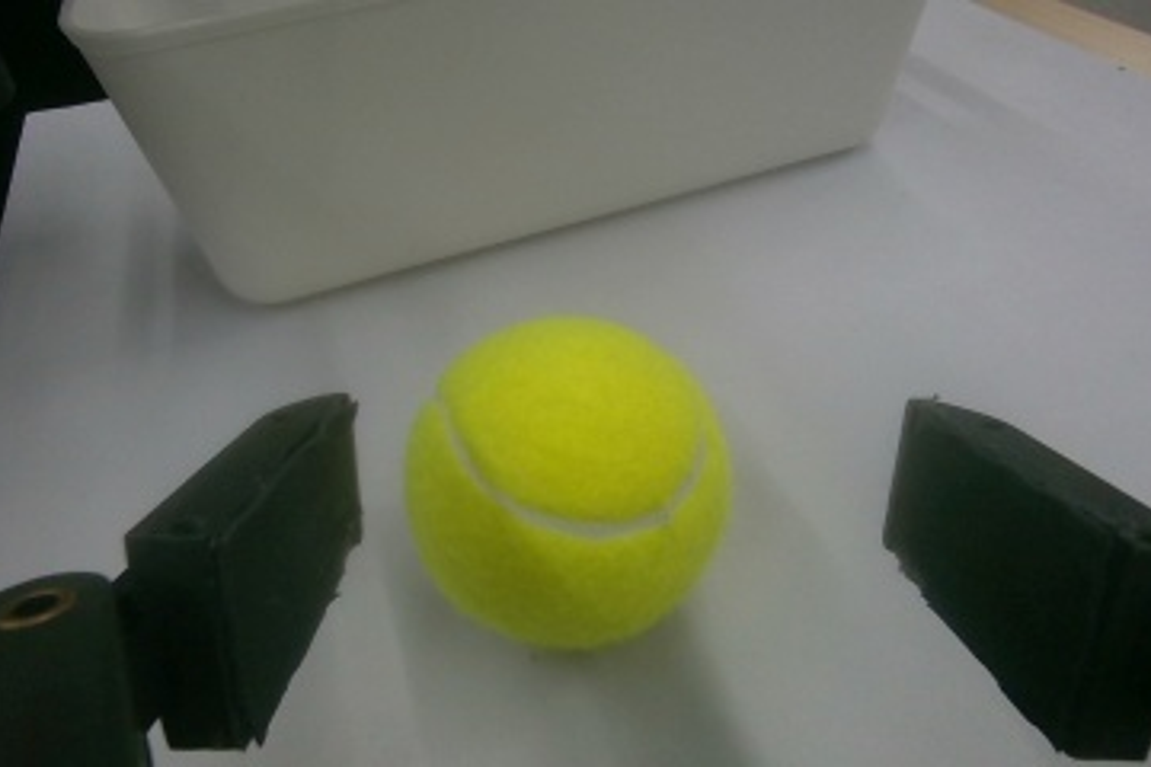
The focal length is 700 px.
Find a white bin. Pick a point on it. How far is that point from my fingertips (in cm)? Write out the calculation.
Where the fingertips would meet: pixel (612, 436), depth: about 11.2 cm
White bin: pixel (372, 135), depth: about 20.2 cm
Ahead = object depth - fingertip depth = 20.2 - 11.2 = 9.0 cm
Right of the fingertips: about -6.3 cm
Down from the fingertips: about -8.1 cm
Total distance = sqrt(ahead^2 + right^2 + down^2) = sqrt(9.0^2 + (-6.3)^2 + (-8.1)^2) = 13.6 cm
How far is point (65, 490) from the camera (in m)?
0.192
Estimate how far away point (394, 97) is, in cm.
19.7
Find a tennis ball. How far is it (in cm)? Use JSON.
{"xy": [567, 461], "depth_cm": 11.4}
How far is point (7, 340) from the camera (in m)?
0.235
